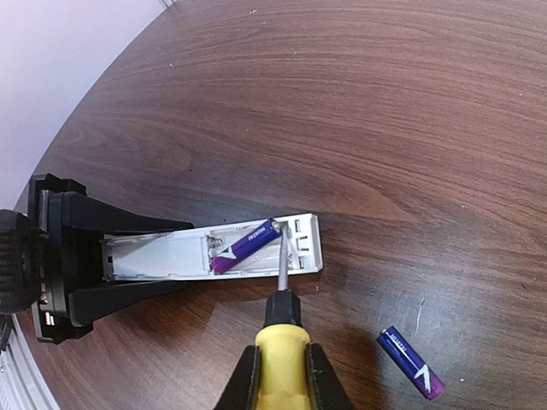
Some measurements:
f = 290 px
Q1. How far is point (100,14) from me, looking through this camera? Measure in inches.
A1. About 19.2 in.

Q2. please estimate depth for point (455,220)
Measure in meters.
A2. About 0.140 m.

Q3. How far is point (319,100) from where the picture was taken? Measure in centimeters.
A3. About 21.8 cm.

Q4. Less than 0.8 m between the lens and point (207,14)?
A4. Yes.

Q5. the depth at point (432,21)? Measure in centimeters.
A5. About 22.2 cm.

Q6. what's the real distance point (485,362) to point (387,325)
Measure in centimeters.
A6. About 5.7 cm.

